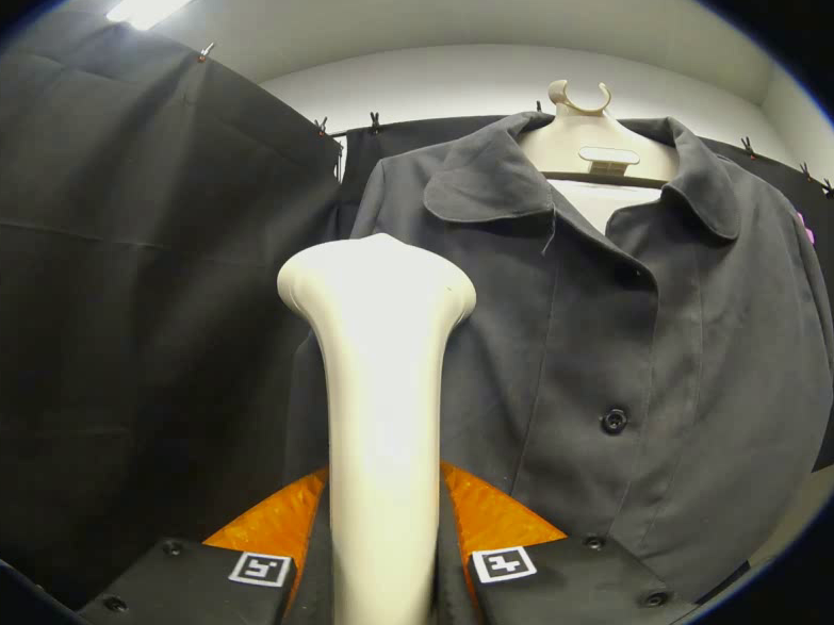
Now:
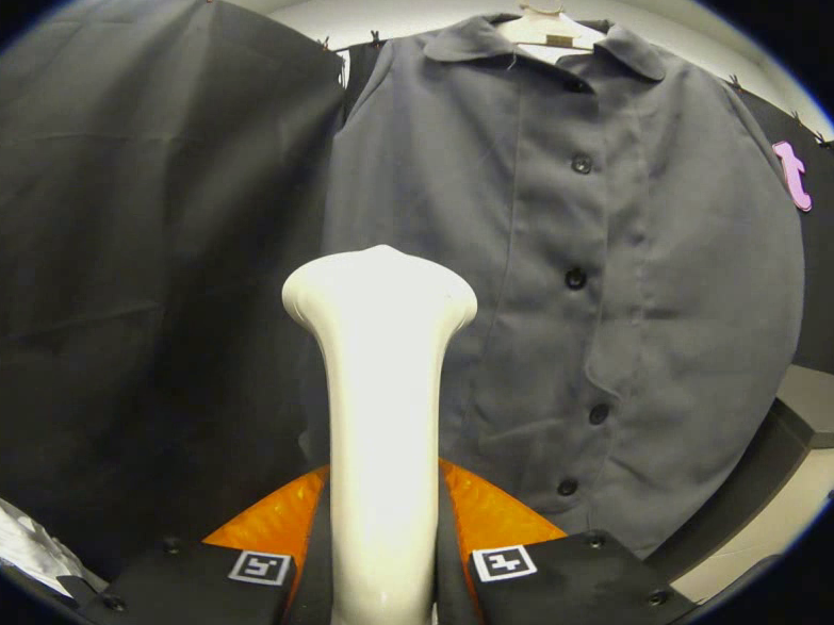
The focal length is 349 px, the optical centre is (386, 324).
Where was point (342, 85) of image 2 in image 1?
[337, 180]
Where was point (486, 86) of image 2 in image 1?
[503, 273]
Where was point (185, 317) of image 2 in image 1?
[156, 445]
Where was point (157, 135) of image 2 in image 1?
[129, 240]
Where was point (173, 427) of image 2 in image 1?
[146, 543]
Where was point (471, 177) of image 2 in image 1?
[467, 426]
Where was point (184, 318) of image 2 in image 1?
[155, 446]
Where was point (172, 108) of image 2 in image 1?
[147, 206]
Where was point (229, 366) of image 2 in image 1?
[202, 492]
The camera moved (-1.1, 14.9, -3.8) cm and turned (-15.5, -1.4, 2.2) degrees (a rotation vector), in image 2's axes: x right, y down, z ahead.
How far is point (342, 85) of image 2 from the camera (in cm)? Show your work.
In image 1: (337, 180)
Lens distortion: too large to triangulate
Depth by eye: about 109.0 cm
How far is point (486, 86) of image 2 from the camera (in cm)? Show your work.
In image 1: (503, 273)
Lens distortion: too large to triangulate
Depth by eye: about 23.3 cm
